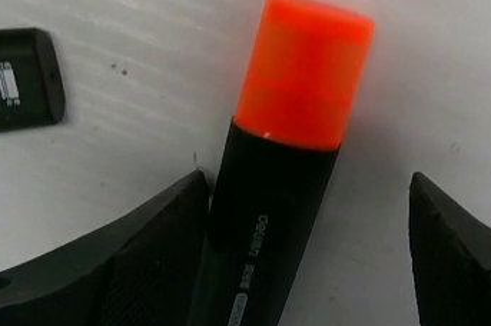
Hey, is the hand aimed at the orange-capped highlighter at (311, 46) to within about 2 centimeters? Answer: No.
